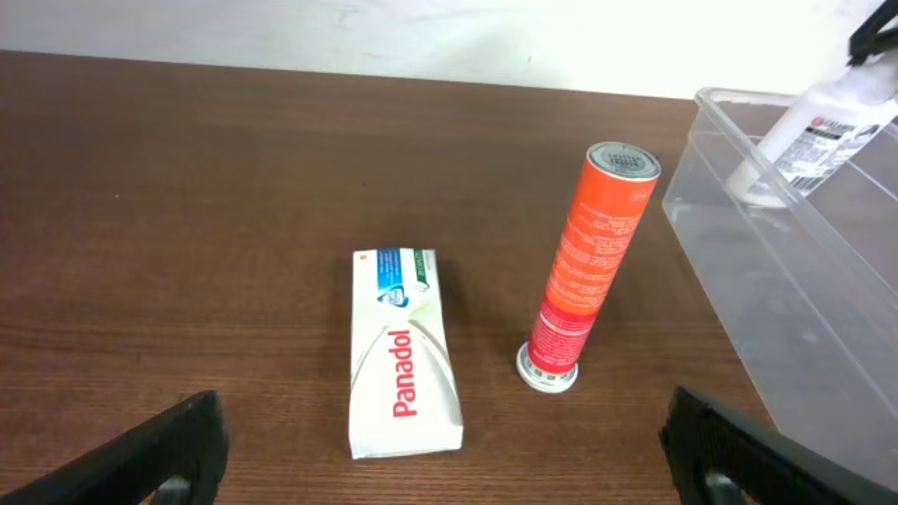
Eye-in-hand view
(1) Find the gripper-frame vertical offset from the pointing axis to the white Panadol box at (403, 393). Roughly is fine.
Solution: Down: 8 centimetres
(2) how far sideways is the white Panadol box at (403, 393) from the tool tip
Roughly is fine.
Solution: Left: 2 centimetres
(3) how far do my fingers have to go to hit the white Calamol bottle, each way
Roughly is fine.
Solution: Right: 27 centimetres, up: 2 centimetres, forward: 25 centimetres
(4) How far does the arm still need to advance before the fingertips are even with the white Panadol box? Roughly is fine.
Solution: 9 centimetres
